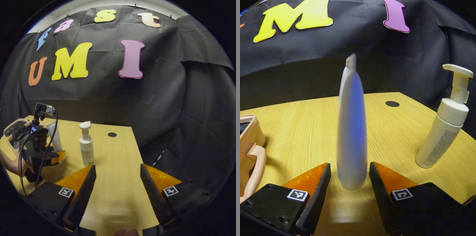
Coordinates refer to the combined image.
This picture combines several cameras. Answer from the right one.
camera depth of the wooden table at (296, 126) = 23.3cm
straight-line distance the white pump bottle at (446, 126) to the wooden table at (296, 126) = 28.1cm
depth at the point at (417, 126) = 24.3cm
